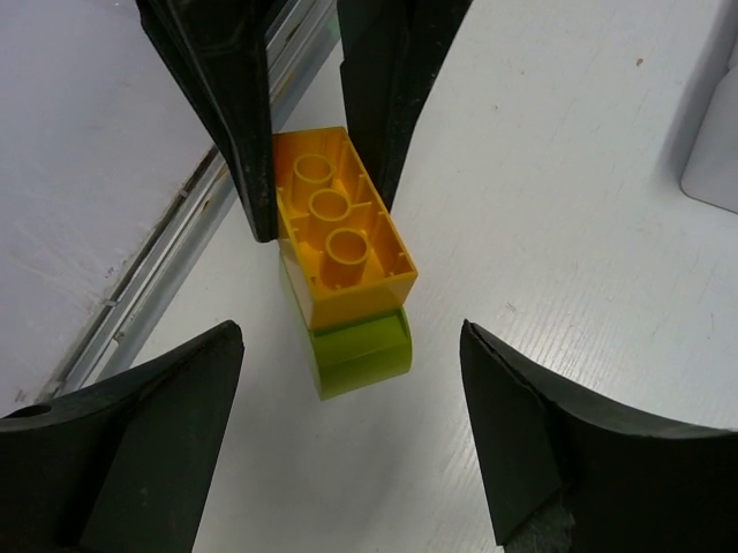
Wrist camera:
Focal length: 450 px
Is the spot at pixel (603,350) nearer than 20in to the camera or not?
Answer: Yep
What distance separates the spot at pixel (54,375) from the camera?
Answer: About 12.0in
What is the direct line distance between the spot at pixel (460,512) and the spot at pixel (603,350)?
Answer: About 5.0in
